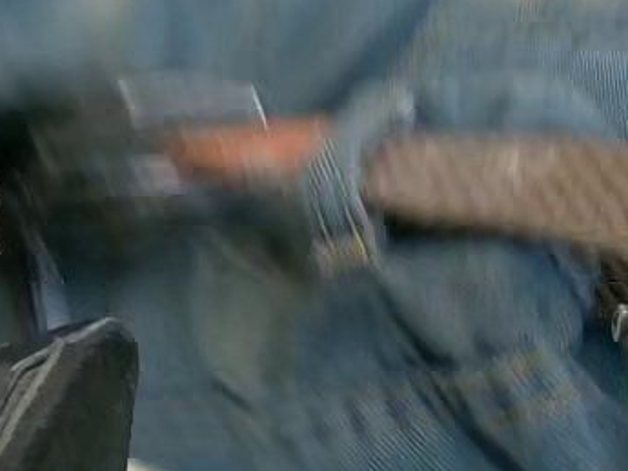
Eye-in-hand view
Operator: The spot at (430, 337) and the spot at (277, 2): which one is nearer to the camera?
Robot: The spot at (430, 337).
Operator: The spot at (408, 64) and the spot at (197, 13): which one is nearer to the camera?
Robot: The spot at (408, 64).
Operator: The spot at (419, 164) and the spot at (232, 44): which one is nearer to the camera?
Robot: The spot at (419, 164).
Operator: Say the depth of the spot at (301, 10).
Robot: Looks like 27.3 centimetres.
